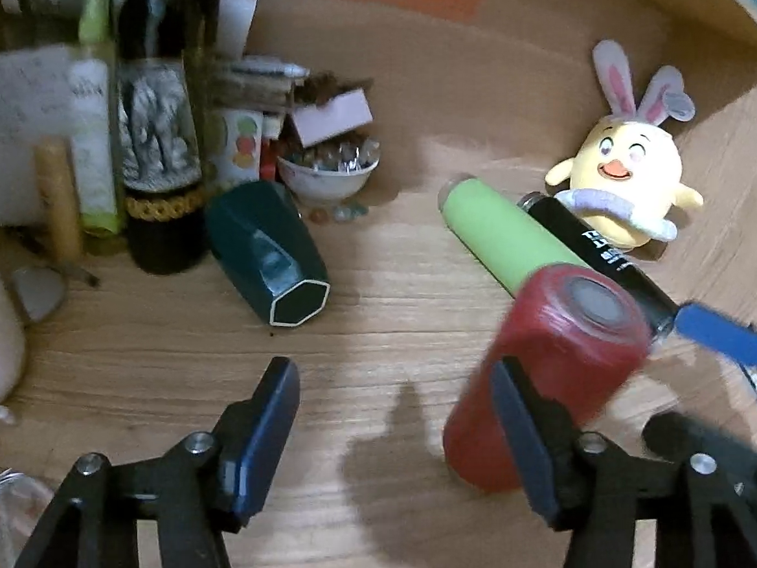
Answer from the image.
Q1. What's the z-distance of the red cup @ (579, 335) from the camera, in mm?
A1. 123 mm

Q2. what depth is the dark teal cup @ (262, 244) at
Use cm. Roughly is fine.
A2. 24 cm

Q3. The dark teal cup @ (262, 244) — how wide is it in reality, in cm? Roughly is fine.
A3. 6 cm

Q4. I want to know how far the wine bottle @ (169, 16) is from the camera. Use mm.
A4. 172 mm

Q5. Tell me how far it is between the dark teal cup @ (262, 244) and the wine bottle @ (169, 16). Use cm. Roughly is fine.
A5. 16 cm

